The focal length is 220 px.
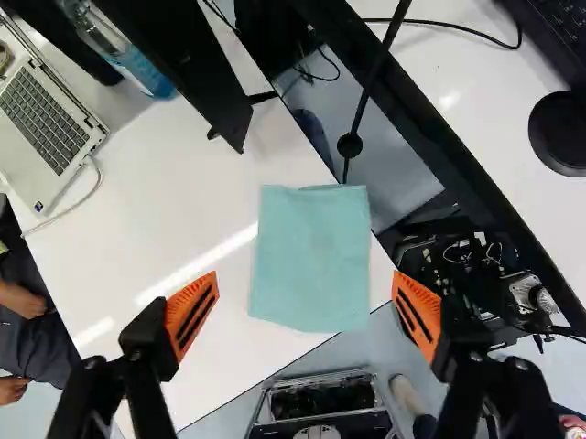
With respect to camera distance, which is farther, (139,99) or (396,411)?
(396,411)

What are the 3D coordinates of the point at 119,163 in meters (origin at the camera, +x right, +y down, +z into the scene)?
(-0.356, -0.127, 0.420)

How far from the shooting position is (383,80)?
31.5 centimetres

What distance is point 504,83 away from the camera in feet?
0.70

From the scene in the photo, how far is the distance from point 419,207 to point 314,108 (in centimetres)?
78.1

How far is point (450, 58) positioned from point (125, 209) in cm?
54.6

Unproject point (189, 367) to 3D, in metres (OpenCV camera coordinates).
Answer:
(-0.200, 0.249, 0.386)

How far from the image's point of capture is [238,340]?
383 millimetres

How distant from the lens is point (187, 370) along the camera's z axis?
0.39 meters

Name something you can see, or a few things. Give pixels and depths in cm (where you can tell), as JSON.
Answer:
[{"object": "cable", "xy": [373, 73]}, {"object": "towel", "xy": [312, 256], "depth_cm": 36.7}]

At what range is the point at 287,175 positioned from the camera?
39.3 cm

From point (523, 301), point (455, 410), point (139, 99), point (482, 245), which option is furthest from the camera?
point (482, 245)

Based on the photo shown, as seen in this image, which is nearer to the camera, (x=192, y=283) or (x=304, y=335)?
(x=192, y=283)

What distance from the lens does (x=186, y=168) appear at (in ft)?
1.34

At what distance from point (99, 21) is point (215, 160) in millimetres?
233

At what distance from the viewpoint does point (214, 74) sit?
238 millimetres

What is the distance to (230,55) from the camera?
0.41m

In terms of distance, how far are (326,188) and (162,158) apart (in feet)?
1.04
